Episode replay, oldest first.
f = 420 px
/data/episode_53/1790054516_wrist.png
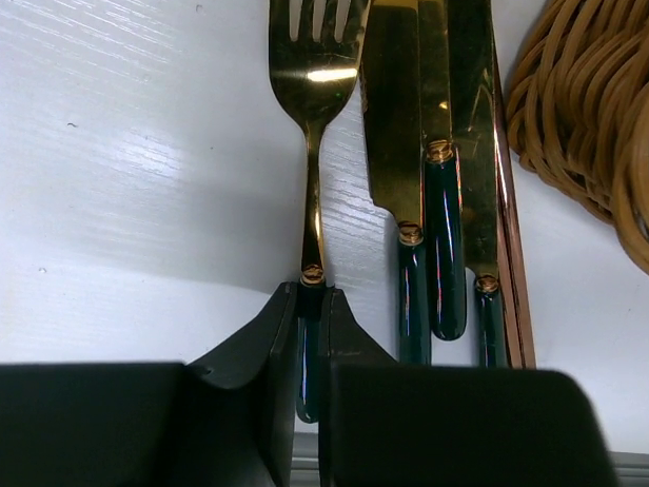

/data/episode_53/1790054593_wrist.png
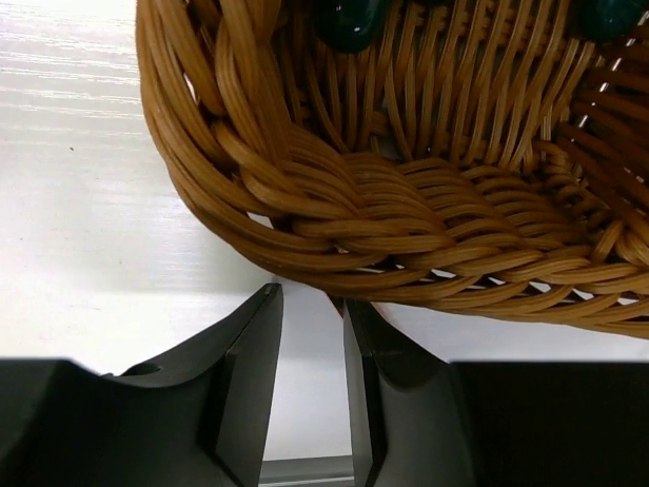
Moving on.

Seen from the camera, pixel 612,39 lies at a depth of 10.5 cm.
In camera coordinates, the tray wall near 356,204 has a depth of 7.4 cm.
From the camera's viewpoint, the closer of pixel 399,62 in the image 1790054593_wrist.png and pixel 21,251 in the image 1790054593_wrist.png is pixel 399,62 in the image 1790054593_wrist.png.
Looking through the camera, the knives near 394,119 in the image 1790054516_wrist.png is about 11.6 cm away.
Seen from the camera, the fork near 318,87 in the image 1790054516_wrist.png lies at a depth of 10.7 cm.
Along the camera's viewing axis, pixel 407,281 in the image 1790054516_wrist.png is 14.6 cm out.
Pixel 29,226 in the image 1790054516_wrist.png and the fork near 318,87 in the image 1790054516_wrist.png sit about 9.2 cm from each other.
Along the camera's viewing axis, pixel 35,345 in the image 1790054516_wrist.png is 14.5 cm out.
